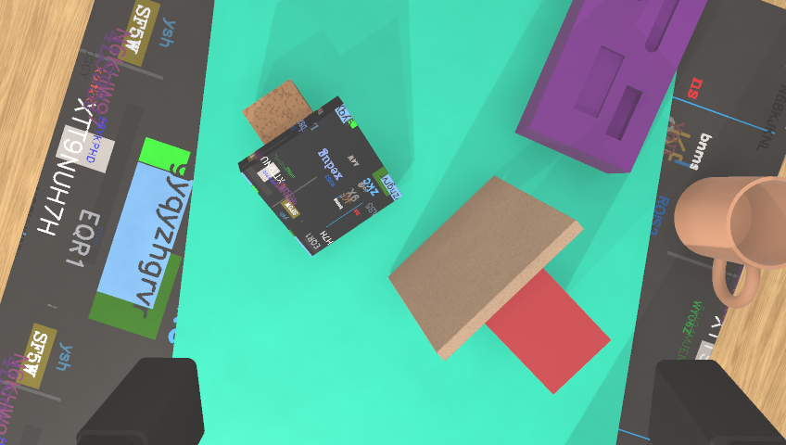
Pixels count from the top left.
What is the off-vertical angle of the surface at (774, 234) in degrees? 0
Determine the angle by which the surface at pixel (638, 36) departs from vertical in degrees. 90
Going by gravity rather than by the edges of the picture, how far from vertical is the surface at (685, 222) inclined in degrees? 0
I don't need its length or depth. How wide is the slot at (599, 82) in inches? 0.8
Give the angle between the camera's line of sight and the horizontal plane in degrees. 86
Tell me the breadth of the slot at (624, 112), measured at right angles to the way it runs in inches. 0.5
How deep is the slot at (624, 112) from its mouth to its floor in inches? 0.4
